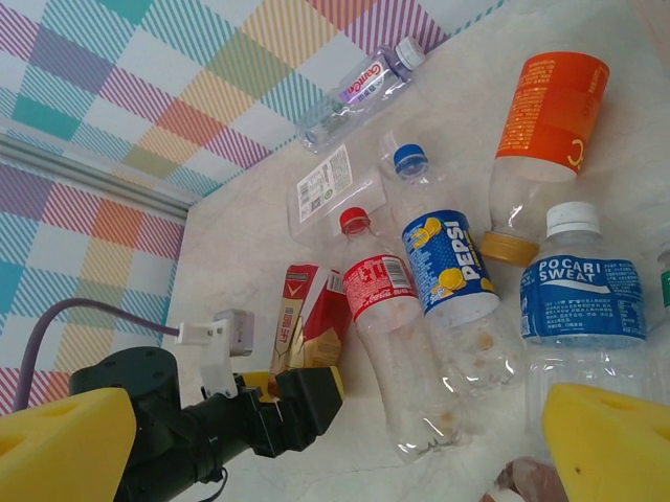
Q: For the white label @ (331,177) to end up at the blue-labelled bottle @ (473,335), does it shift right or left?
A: right
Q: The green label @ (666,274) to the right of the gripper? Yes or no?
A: Yes
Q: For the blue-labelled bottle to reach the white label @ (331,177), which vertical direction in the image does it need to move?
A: up
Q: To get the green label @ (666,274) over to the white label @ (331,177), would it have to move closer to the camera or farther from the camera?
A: farther
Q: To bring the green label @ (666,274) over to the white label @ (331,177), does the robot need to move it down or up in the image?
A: up
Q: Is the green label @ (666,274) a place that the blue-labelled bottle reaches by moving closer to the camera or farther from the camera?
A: closer
